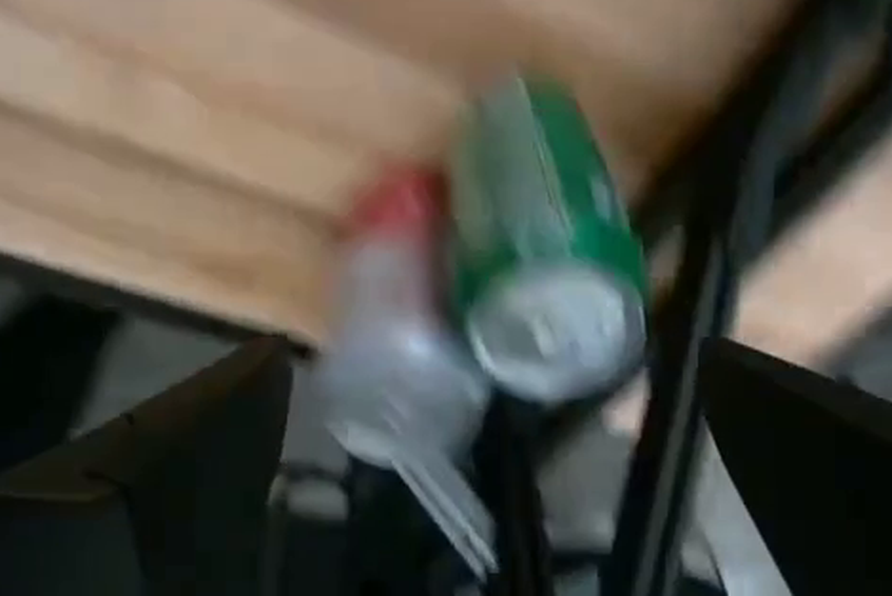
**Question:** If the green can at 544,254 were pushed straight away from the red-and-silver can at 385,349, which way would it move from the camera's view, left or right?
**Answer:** right

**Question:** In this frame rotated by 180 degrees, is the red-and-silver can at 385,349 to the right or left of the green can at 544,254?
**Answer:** right

